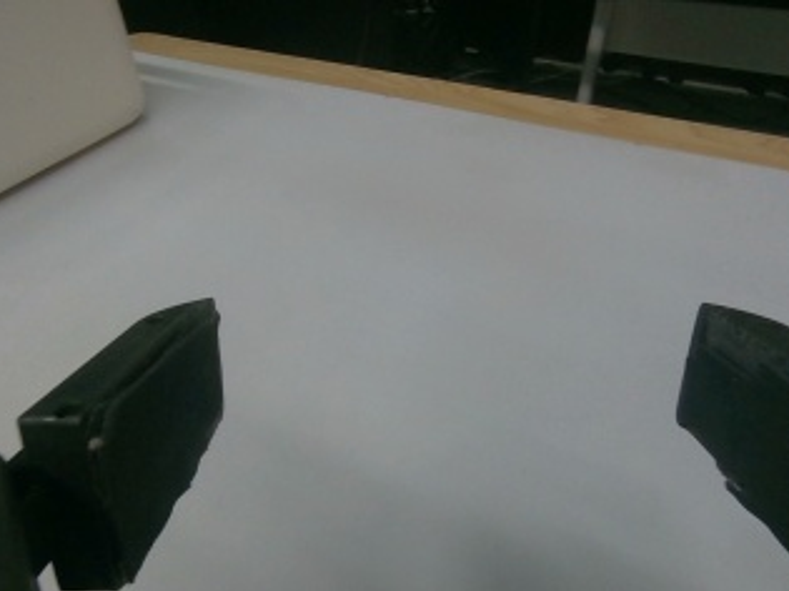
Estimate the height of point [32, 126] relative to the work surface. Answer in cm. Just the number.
3.7

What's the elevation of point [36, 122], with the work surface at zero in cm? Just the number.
3.8

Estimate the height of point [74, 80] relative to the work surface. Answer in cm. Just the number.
5.2

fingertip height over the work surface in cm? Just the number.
10.5

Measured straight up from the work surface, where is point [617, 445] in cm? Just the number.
0.0

